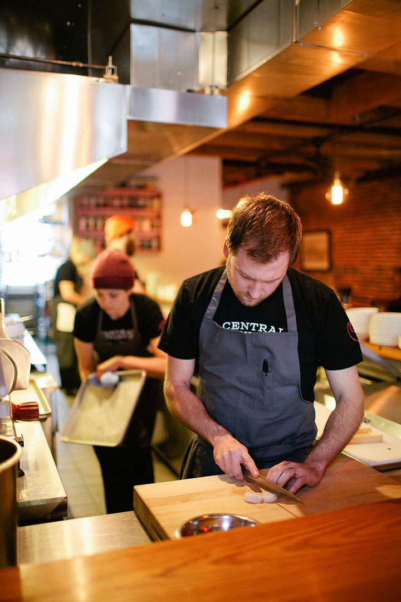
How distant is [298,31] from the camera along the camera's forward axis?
94.3 inches

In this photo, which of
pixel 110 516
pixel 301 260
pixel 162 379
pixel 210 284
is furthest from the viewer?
pixel 301 260

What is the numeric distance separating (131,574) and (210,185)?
7459 mm

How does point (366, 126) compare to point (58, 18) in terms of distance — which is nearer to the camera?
point (58, 18)

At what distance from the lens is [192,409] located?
5.86 feet

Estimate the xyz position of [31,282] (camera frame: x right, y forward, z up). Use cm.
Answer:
(-339, 1047, 37)

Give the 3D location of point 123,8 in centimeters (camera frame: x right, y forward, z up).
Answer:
(-38, 262, 147)

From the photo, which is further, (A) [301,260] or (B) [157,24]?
(A) [301,260]

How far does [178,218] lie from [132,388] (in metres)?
5.48

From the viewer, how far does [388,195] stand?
345 inches

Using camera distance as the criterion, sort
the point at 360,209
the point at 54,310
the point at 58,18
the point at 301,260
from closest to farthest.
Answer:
the point at 58,18, the point at 54,310, the point at 360,209, the point at 301,260

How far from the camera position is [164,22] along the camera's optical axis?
282 cm

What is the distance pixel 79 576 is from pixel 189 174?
24.4 feet

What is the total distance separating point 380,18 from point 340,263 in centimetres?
801

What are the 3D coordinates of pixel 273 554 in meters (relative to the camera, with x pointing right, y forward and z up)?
(0.12, 0.88, -0.43)

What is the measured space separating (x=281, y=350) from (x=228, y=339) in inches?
7.1

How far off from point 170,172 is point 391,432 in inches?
249

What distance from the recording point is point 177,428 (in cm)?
385

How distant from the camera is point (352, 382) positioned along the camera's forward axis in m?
1.71

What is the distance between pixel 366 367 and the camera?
116 inches

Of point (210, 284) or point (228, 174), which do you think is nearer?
point (210, 284)

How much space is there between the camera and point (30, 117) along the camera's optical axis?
6.39ft

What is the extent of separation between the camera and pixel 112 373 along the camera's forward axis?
8.69 feet
